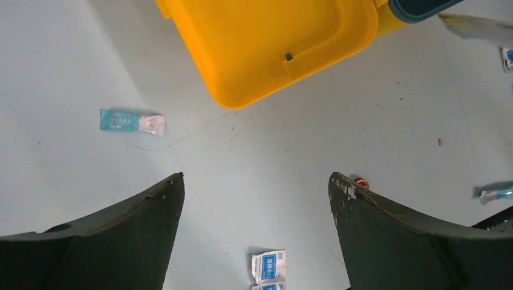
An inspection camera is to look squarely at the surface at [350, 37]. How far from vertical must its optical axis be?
About 45°.
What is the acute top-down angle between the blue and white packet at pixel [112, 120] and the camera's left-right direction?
About 7°.
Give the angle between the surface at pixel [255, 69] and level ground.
About 16°.
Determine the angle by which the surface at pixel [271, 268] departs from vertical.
About 86°.
